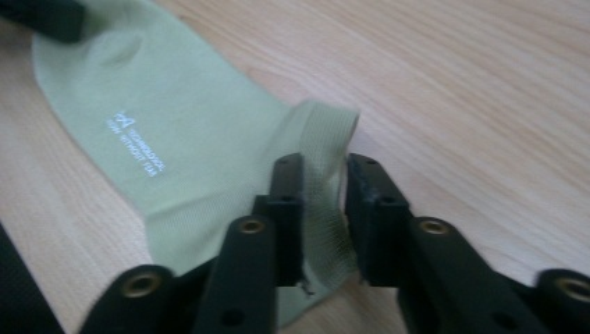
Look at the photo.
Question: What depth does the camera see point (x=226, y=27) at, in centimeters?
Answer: 16.6 centimeters

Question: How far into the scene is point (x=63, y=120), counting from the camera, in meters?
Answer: 0.145 meters

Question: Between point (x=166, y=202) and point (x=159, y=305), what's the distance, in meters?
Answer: 0.067 meters

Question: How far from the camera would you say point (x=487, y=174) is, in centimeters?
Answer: 12.3 centimeters

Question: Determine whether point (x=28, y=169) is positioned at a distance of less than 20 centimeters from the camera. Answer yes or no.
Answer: yes

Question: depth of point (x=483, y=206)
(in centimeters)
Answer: 11.8 centimeters

